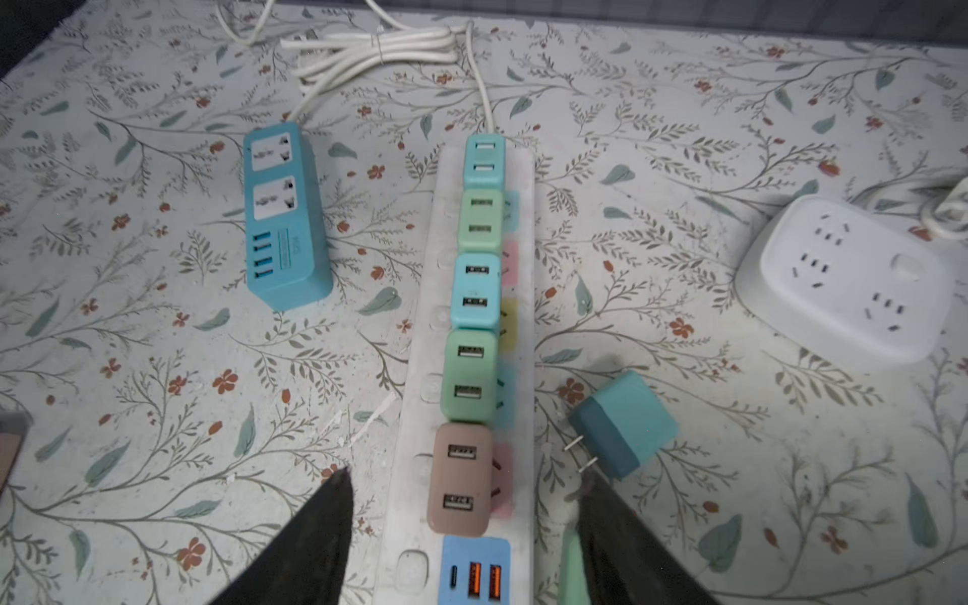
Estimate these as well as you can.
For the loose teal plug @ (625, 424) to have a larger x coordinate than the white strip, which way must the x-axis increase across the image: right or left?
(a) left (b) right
(b) right
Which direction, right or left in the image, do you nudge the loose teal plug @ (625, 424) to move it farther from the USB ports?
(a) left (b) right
(b) right
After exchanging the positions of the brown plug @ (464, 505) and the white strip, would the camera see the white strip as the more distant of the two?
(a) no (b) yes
(a) no
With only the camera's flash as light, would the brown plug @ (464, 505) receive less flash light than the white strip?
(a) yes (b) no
(b) no
